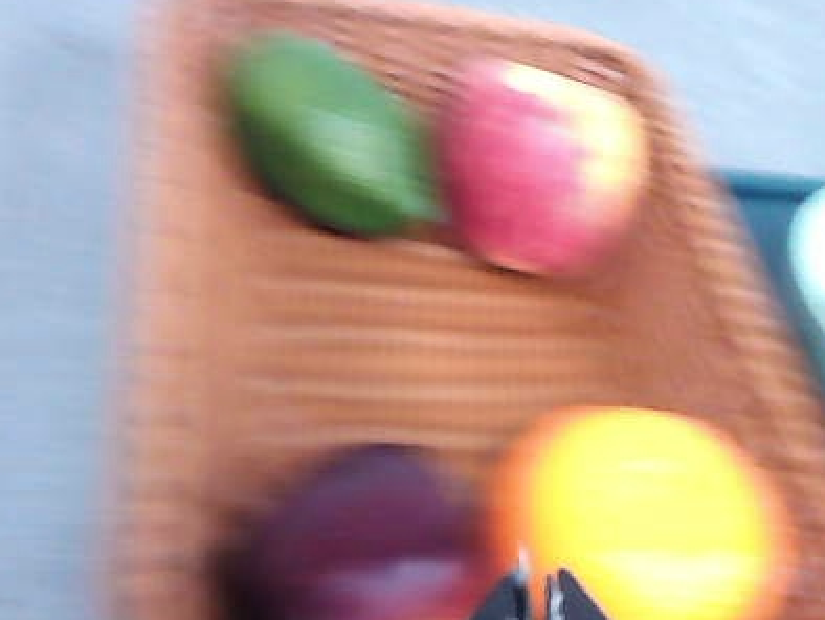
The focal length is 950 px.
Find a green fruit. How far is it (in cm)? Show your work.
Pixel: (329, 133)
Opposite edges: (229, 63), (430, 218)
Apparent size = √((430 − 229)² + (218 − 63)²) = 254 px
Actual size ≈ 9.2 cm
Depth = focal length × actual size / apparent size = 950 × 9.2 / 254 = 34.4 cm
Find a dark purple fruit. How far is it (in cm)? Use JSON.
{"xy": [363, 574], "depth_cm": 21.8}
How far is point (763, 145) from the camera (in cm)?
50.8
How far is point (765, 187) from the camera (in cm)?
46.8
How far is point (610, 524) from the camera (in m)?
0.246
